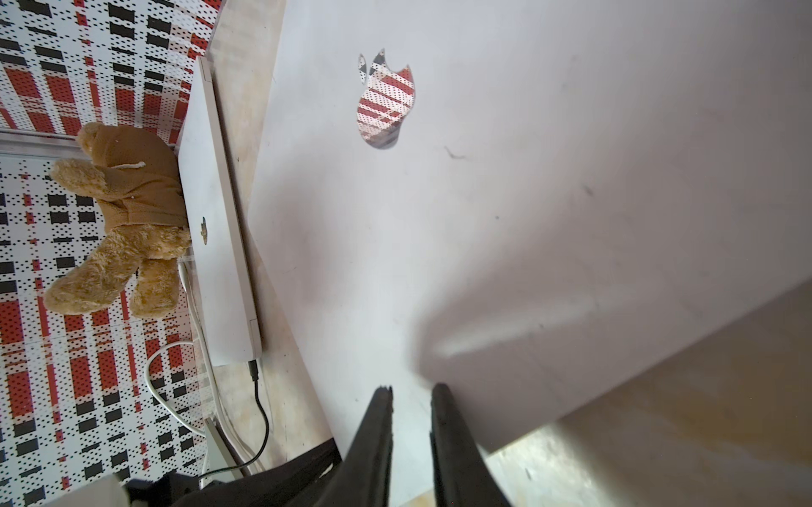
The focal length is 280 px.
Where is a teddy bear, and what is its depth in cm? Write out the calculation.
Pixel: (128, 176)
Edges: (116, 298), (124, 125)
Size in the image = √((124 − 116)² + (298 − 125)²) = 173 px
Real size ≈ 27.1 cm
Distance = focal length × real size / size in the image = 280 × 27.1 / 173 = 43.9 cm
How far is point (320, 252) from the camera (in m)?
0.152
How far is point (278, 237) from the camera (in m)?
0.195
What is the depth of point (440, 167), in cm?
9.2
